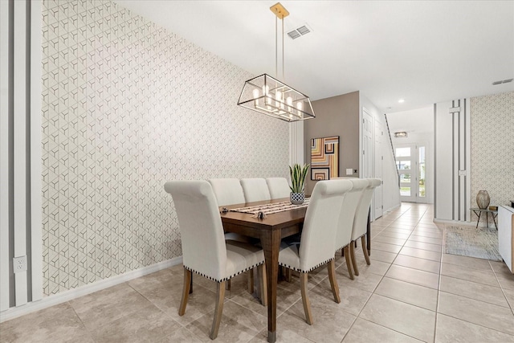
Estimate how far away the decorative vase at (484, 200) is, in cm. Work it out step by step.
Edge pixels: (483, 189), (483, 209)
True span ≈ 36.8 cm
Span in pixels = 209 - 189 = 20 px
Focal length ≈ 230 px
Depth = focal length × true span / span in pixels = 230 × 36.8 / 20 = 423.2 cm
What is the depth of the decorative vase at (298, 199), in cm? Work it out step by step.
Edge pixels: (290, 198), (304, 198)
True span ≈ 15.5 cm
Span in pixels = 304 - 290 = 14 px
Depth = focal length × true span / span in pixels = 230 × 15.5 / 14 = 254.6 cm
